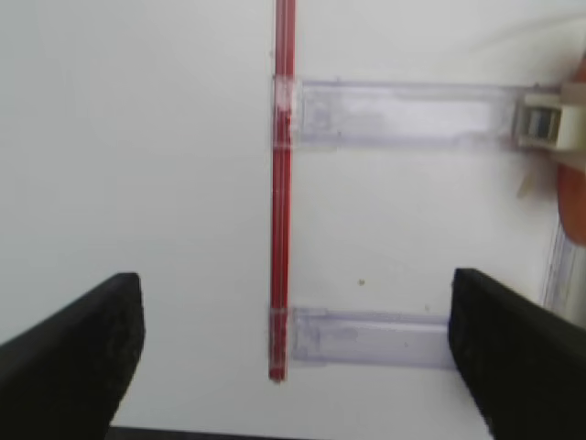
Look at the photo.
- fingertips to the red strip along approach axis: 13.9 cm
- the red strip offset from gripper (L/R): left by 0.8 cm
